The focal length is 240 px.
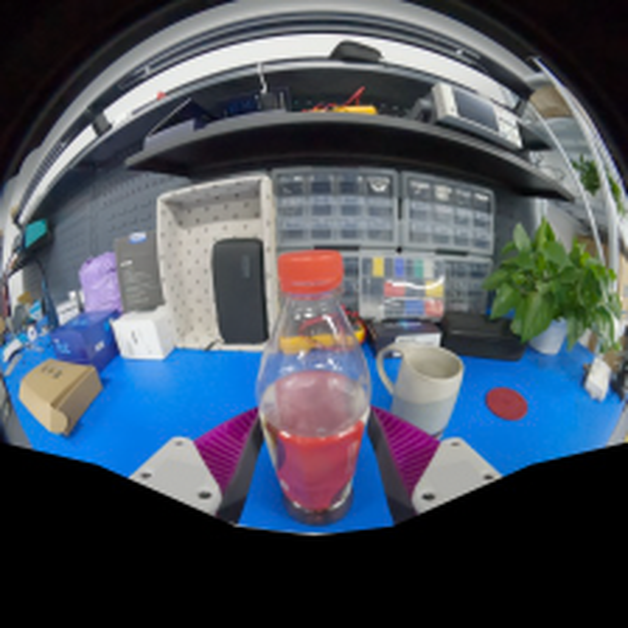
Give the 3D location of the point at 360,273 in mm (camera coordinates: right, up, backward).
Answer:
(91, 80, -491)

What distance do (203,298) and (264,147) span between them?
0.383 metres

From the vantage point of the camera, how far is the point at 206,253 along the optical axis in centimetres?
50.4

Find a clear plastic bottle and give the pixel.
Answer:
[315, 393]

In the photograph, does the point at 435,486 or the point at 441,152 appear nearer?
the point at 435,486

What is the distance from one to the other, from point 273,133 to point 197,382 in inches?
18.78

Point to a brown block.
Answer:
(57,393)

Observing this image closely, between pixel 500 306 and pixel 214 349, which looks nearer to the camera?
pixel 500 306

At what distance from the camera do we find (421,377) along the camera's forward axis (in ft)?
0.741

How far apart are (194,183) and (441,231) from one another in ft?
2.311

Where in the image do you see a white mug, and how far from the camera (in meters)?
[424, 382], 0.224 meters

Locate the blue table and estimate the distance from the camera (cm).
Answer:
[169, 407], 31.4 cm

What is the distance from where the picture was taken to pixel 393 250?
1.684 feet

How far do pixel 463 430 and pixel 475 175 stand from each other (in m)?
0.714

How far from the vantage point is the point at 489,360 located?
0.419m

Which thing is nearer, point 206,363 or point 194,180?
point 206,363

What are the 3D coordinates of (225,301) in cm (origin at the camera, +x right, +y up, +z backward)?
(-17.8, 2.2, -46.4)

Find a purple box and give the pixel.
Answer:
(102, 284)

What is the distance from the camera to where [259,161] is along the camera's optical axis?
58.4cm

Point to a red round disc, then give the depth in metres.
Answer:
(508, 402), 0.285 metres

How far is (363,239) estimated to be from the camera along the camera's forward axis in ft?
1.670

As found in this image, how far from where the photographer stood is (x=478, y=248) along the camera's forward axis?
1.672ft

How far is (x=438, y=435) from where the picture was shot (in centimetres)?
24.8
